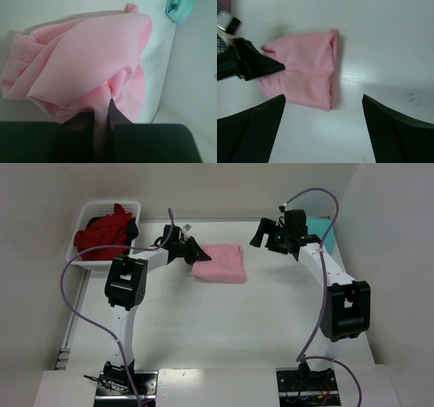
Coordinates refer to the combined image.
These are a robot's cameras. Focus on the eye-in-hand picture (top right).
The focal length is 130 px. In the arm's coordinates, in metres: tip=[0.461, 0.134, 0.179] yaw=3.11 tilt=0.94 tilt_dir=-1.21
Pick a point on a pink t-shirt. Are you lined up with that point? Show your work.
Pink t-shirt: at (301, 74)
Going straight down, the gripper lands at: (360, 87)
Error right in the picture ≈ -0.136 m
Error up in the picture ≈ 0.029 m
Picture right, in the arm's axes = (cos(yaw), sin(yaw)) = (cos(3.11), sin(3.11)) = (-1.000, 0.032)
Picture up, in the arm's axes = (-sin(yaw), cos(yaw)) = (-0.032, -1.000)
Move = error right × picture right + error up × picture up = -0.136 × (-1.000, 0.032) + 0.029 × (-0.032, -1.000) = (0.135, -0.033) m
New position = tip + move = (0.461, 0.134) + (0.135, -0.033) = (0.596, 0.101) m
Distance to move = √(0.135² + (-0.033)²) = 0.139 m
Lined up (within 0.02 m)? 0.139 ≥ 0.02, so no
